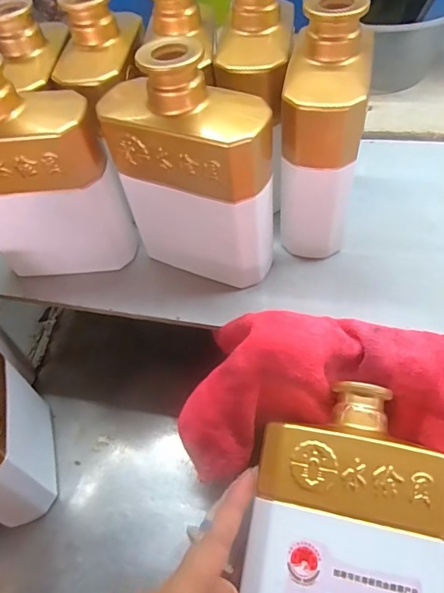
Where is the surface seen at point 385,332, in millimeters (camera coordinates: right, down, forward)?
(105, 23, 277)

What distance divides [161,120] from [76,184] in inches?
3.17

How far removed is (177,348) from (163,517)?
0.213 metres

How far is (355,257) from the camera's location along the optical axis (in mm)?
355

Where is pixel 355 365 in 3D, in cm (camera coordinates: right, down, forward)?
(8.9, 4.6, 28.5)

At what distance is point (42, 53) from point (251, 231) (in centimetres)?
21.3

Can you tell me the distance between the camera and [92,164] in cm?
29.4

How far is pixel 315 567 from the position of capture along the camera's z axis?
23.0 centimetres

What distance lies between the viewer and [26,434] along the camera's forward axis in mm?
359

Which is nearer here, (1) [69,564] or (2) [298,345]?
(2) [298,345]

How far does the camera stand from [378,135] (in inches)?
17.03

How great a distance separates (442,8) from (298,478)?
1.514ft

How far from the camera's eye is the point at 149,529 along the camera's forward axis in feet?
1.134

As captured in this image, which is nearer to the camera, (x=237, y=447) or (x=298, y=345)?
(x=298, y=345)

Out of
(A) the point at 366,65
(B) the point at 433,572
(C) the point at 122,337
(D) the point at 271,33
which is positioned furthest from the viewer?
(C) the point at 122,337

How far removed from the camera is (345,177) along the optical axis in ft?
0.950

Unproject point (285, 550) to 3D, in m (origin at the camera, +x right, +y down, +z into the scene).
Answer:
(0.035, 0.139, 0.234)

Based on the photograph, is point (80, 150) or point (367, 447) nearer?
point (367, 447)

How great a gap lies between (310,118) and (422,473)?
0.706 feet

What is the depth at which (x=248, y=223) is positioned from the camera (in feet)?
0.948

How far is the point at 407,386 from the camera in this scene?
270mm

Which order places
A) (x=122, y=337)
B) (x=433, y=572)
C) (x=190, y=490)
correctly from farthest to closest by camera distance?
1. (x=122, y=337)
2. (x=190, y=490)
3. (x=433, y=572)

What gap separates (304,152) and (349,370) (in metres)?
0.147
